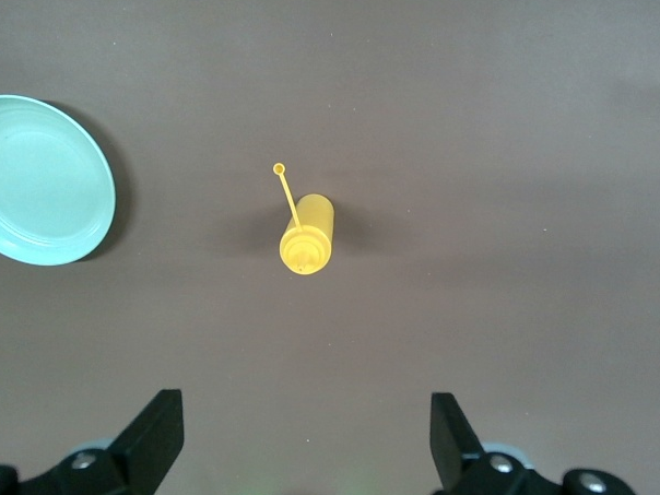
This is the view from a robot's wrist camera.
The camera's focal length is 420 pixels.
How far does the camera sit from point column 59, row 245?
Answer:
53.2 centimetres
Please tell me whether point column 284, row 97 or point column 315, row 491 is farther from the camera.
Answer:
point column 315, row 491
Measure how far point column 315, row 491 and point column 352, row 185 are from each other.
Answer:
49.1 centimetres
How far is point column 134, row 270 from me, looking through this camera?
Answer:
55.1 centimetres
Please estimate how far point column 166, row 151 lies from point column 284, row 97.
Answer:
15.4 centimetres
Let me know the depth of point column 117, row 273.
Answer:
55.4 centimetres
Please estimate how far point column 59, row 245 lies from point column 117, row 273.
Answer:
7.5 centimetres
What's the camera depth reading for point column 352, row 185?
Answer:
50.4 centimetres
